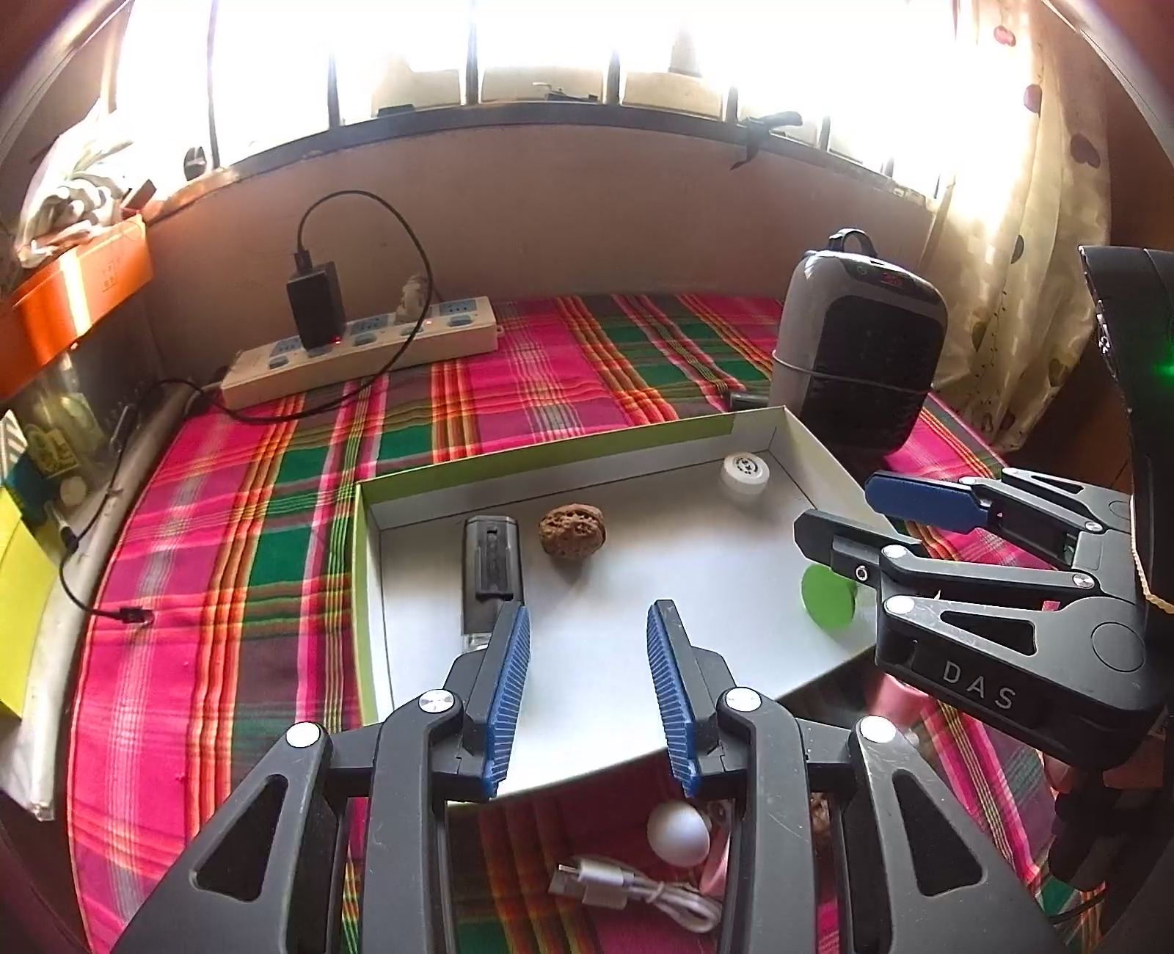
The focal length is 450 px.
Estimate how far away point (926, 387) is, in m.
0.228
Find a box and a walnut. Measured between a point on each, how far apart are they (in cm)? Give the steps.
Box: at (682, 541), depth ~ 22.2 cm
Walnut: at (569, 531), depth ~ 19.6 cm
Gap across the image ~ 5.6 cm
Depth gap = 22.2 - 19.6 = 2.6 cm
Straight-line distance = sqrt(gap across the image**2 + depth gap**2) = sqrt(5.6**2 + 2.6**2) = 6.2 cm
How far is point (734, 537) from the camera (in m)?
0.225
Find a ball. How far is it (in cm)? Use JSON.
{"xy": [679, 829], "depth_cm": 11.1}
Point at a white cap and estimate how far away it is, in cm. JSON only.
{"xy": [743, 472], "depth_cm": 23.2}
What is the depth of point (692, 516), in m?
0.233
